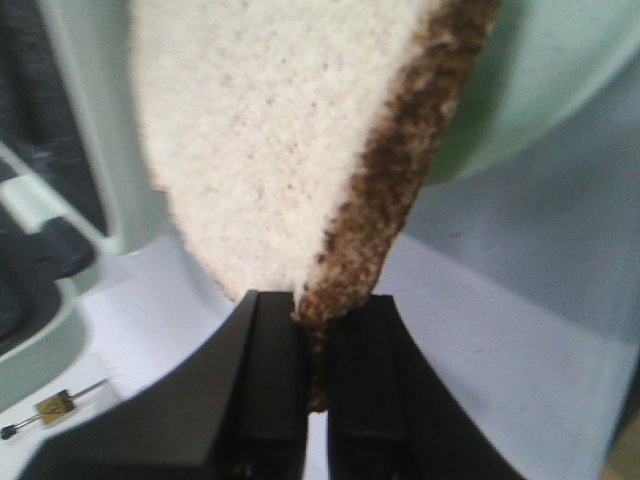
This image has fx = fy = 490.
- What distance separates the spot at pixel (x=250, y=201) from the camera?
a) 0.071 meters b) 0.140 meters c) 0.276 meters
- b)
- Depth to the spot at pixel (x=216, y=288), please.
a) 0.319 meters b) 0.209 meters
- a)
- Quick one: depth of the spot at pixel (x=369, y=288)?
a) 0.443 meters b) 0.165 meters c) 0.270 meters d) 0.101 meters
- d)
